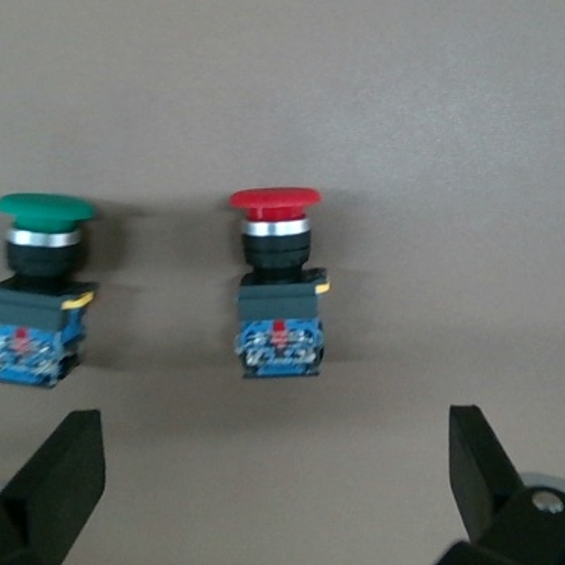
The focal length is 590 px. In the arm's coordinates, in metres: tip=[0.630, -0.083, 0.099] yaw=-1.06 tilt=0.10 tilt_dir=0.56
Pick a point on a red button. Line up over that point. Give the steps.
Red button: at (278, 284)
Where the gripper would land: (288, 341)
Gap right in the image ≈ -0.005 m
Gap up in the image ≈ 0.024 m
Image right, in the arm's axes = (cos(yaw), sin(yaw)) = (cos(-1.06), sin(-1.06)) = (0.489, -0.872)
Image up, in the arm's axes = (-sin(yaw), cos(yaw)) = (0.872, 0.489)
Move = gap right · image right + gap up · image up = -0.005 · (0.489, -0.872) + 0.024 · (0.872, 0.489) = (0.018, 0.016) m
Target = tip + move = (0.630, -0.083) + (0.018, 0.016) = (0.648, -0.067) m
Length of the move = √(0.018² + 0.016²) = 0.024 m
Already lined up (within 0.02 m)? 0.024 ≥ 0.02, so no
